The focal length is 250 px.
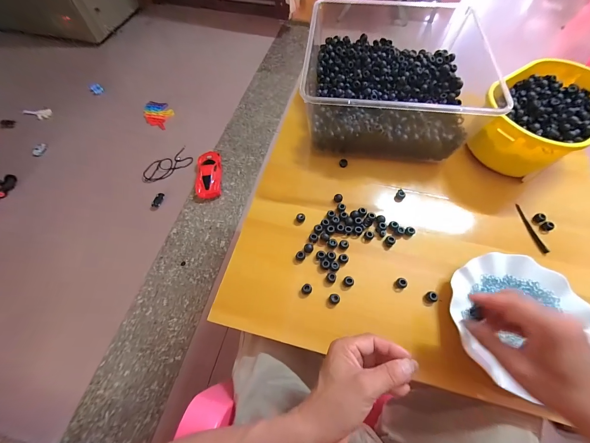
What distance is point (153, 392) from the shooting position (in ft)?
2.425

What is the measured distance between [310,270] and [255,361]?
0.512ft

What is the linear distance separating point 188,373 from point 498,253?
2.766ft

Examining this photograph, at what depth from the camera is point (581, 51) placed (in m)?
1.481

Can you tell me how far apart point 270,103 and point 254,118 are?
15.1 cm

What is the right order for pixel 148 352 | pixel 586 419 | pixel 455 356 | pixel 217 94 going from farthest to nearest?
pixel 217 94 → pixel 148 352 → pixel 455 356 → pixel 586 419

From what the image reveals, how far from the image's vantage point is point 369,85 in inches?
19.92

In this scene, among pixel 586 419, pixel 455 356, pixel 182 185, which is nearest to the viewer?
pixel 586 419

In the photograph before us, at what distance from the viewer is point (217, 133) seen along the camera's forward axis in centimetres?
132.1

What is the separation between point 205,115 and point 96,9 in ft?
3.302

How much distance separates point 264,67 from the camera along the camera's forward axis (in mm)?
1513

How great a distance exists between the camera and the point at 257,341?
1.271ft

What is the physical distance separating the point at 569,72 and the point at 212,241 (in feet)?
3.327

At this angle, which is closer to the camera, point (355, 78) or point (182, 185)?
point (355, 78)

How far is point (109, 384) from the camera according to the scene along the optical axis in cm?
75.2

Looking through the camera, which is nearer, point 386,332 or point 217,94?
point 386,332

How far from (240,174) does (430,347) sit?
94.3 centimetres

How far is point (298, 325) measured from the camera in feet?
1.252

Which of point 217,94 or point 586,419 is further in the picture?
point 217,94

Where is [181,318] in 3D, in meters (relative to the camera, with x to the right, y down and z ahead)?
(-0.375, 0.323, 0.841)

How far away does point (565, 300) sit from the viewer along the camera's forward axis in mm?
353

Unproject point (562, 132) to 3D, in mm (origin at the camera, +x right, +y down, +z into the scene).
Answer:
(452, -150, 428)

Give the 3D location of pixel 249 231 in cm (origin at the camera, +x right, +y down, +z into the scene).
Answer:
(-7.5, 1.7, 41.7)
